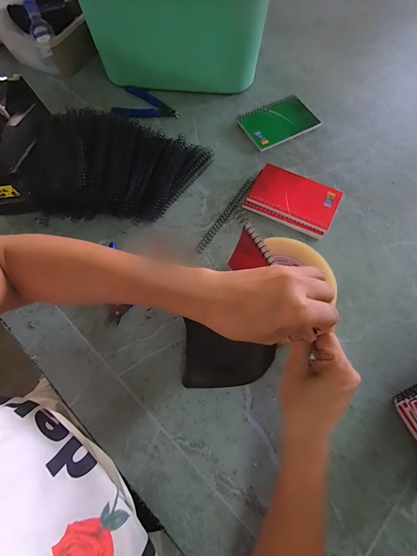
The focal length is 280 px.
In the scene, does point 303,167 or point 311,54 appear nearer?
point 303,167

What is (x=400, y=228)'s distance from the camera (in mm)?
443

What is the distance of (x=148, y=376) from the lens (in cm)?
36.1

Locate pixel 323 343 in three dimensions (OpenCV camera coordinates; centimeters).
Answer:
(10.2, 5.8, 25.1)

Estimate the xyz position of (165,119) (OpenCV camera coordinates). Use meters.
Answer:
(-0.080, -0.296, 0.527)

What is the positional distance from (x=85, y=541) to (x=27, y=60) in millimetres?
836

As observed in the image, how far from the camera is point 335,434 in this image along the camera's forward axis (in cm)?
33.5

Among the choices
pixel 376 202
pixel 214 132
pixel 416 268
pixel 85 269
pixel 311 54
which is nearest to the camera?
pixel 85 269

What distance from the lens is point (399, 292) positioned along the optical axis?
1.318ft

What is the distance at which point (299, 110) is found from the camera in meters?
0.528

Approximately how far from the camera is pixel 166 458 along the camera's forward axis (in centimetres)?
32.7

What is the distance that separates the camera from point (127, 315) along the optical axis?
0.386 m

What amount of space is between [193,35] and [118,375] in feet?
1.801

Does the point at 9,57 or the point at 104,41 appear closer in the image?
the point at 104,41

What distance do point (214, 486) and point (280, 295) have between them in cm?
25.1

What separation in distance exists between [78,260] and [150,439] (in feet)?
0.750

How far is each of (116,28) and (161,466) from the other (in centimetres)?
66.4

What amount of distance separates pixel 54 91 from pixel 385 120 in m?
0.664

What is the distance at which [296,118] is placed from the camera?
20.67 inches

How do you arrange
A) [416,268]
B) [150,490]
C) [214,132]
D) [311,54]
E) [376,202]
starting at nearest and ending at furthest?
[150,490] < [416,268] < [376,202] < [214,132] < [311,54]

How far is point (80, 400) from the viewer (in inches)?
13.85

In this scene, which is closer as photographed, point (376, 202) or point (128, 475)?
point (128, 475)

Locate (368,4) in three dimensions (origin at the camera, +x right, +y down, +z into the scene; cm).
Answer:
(40.0, -68.7, 70.7)
